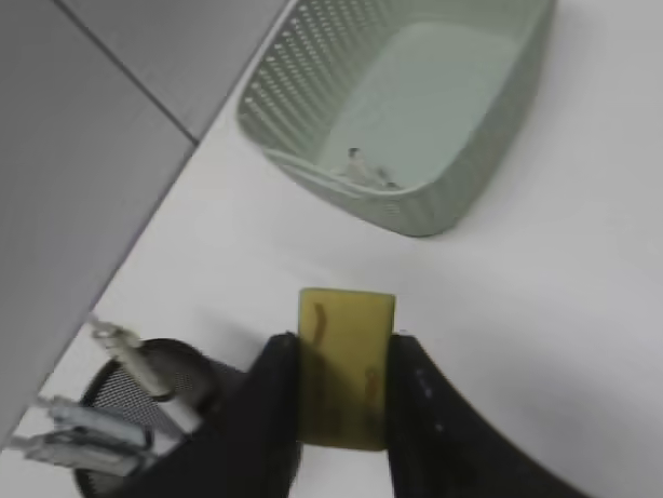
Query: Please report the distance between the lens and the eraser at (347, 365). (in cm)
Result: 11.2 cm
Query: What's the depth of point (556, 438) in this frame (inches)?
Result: 11.3 in
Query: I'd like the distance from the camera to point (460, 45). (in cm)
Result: 39.9 cm
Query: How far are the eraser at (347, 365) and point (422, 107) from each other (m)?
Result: 0.316 m
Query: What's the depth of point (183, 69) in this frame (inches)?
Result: 16.8 in
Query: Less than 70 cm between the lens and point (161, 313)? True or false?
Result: true
